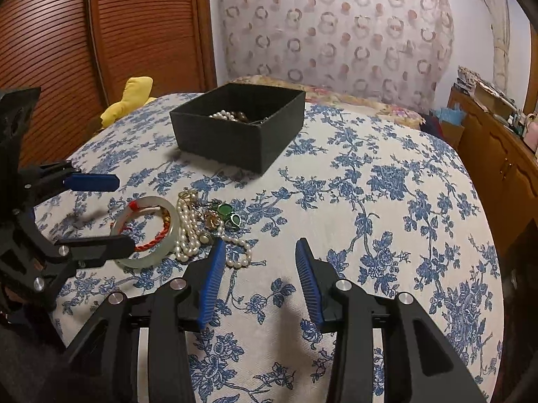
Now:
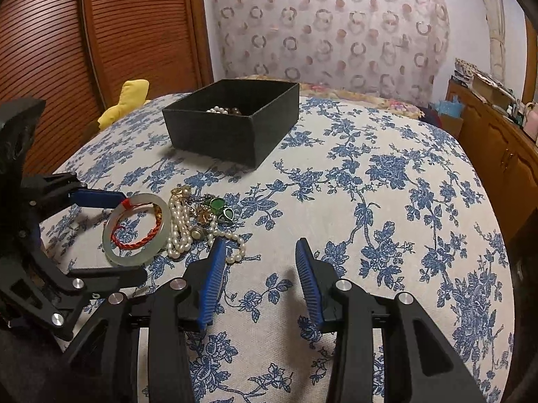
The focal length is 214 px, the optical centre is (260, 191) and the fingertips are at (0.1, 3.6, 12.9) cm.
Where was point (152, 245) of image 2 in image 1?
[160, 248]
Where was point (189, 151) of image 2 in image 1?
[196, 154]
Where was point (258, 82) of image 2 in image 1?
[262, 88]
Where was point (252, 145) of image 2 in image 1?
[259, 152]
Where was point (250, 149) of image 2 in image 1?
[257, 155]
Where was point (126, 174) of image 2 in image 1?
[132, 175]
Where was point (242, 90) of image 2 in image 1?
[246, 94]
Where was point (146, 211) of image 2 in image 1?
[153, 213]
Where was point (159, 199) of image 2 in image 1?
[167, 202]
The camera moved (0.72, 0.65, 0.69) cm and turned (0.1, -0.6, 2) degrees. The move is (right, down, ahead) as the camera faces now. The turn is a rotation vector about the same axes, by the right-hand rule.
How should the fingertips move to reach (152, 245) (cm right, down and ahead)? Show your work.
Match in image 1: (160, 248)
Lens distortion: too large to triangulate
Depth ~ 14.3 cm
Right of the camera ~ -8.2 cm
Down from the camera ~ 4.1 cm
From the fingertips = (right, down, depth) - fingertips = (-8.2, 4.1, 14.3) - (0.1, 3.6, 12.9) = (-8.3, 0.5, 1.4) cm
Would the fingertips close on that exact spot? no
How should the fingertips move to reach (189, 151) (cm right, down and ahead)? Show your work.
Match in image 1: (196, 154)
Lens distortion: small
With the camera's turn undone = (196, 154) rotated by (-0.1, 0.6, -2) degrees = (197, 157)
Shift in x = 197 - 189 = 8 px, too small to triangulate
Depth ~ 25.2 cm
Right of the camera ~ -8.8 cm
Down from the camera ~ -5.0 cm
From the fingertips = (right, down, depth) - fingertips = (-8.8, -5.0, 25.2) - (0.1, 3.6, 12.9) = (-8.9, -8.6, 12.3) cm
Would the fingertips close on that exact spot? no
